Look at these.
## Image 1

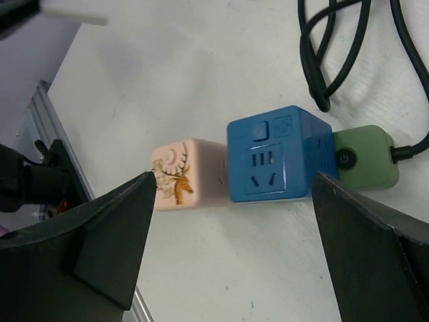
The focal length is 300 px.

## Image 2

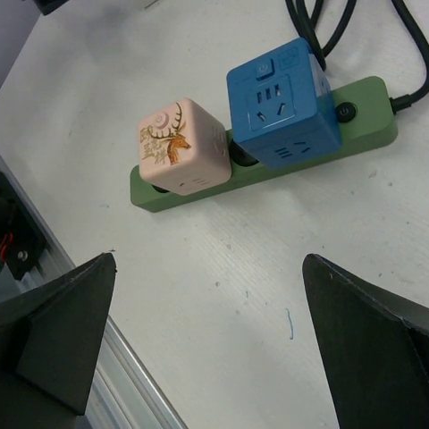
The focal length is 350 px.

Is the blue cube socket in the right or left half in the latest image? right
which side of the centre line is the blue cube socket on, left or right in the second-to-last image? right
